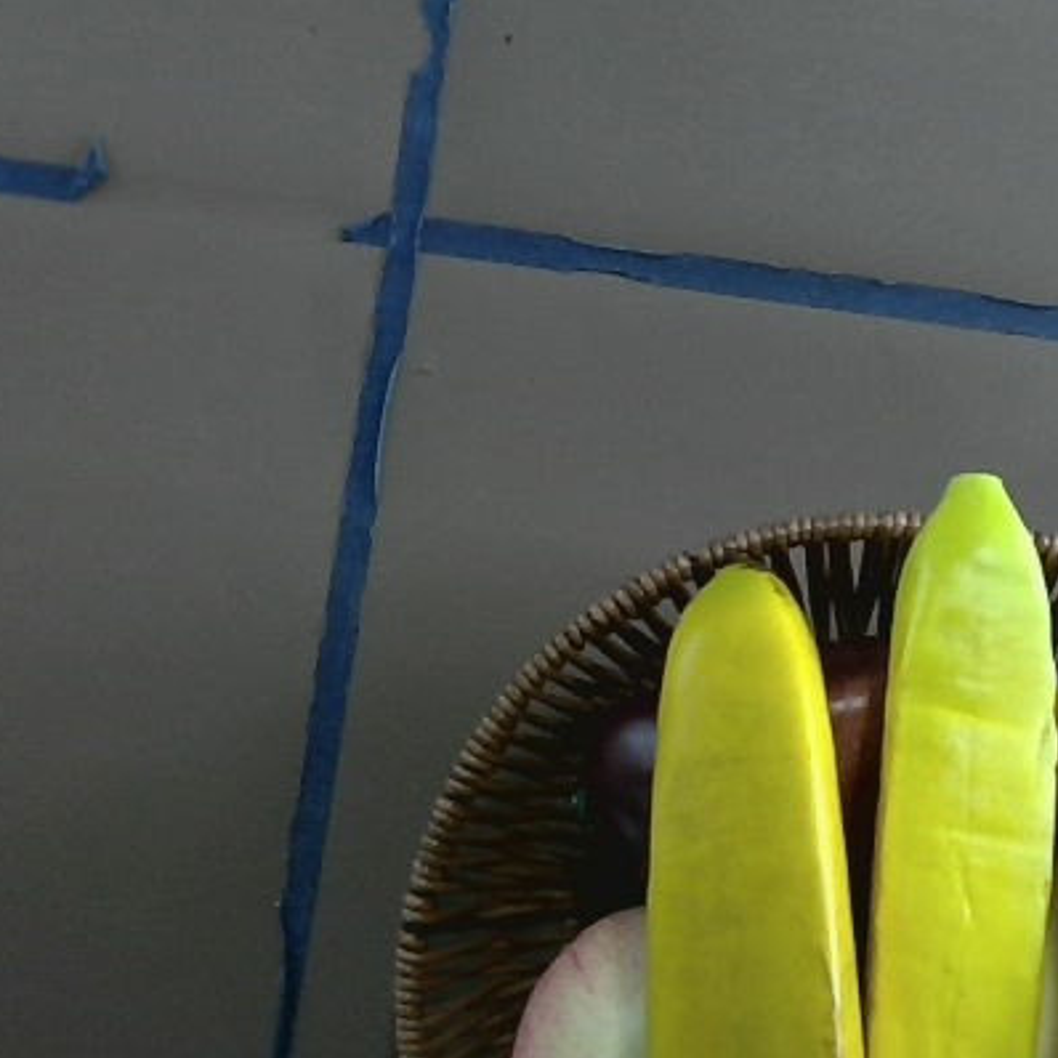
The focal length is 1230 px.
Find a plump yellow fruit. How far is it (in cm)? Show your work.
Pixel: (971, 673)
Endpoints: (878, 826), (1050, 835)
Span in pixels = sqrt((1050 - 878)**2 + (835 - 826)**2) = 172 px
True span ~ 3.3 cm
Distance = focal length * true span / span in pixels = 1230 * 3.3 / 172 = 23.6 cm
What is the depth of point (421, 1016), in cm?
29.6
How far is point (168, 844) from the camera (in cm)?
34.1
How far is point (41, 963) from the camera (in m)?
0.341
